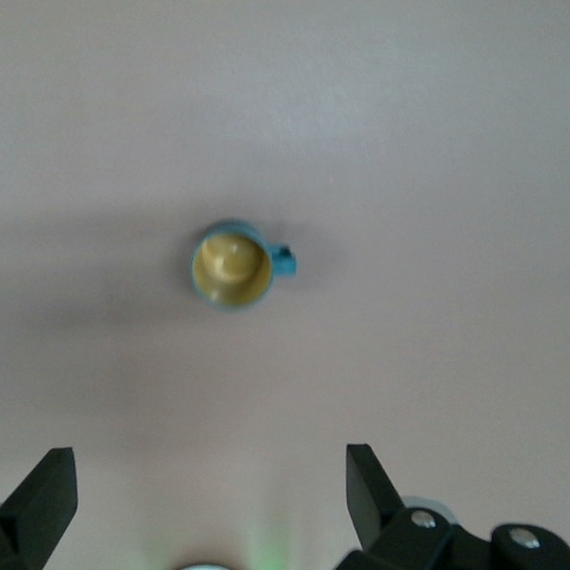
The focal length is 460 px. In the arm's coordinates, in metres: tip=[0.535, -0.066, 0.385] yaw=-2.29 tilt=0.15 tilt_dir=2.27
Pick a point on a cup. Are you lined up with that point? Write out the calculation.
Cup: pixel (236, 266)
Spot straight below the gripper: (236, 254)
Error right in the image ≈ 0.001 m
Error up in the image ≈ -0.015 m
Image right, in the arm's axes = (cos(yaw), sin(yaw)) = (cos(-2.29), sin(-2.29)) = (-0.659, -0.752)
Image up, in the arm's axes = (-sin(yaw), cos(yaw)) = (0.752, -0.659)
Move = error right × image right + error up × image up = 0.001 × (-0.659, -0.752) + (-0.015) × (0.752, -0.659) = (-0.012, 0.009) m
New position = tip + move = (0.535, -0.066) + (-0.012, 0.009) = (0.523, -0.057) m
Distance to move = √((-0.012)² + 0.009²) = 0.015 m
Lined up (within 0.02 m)? 0.015 < 0.02, so yes
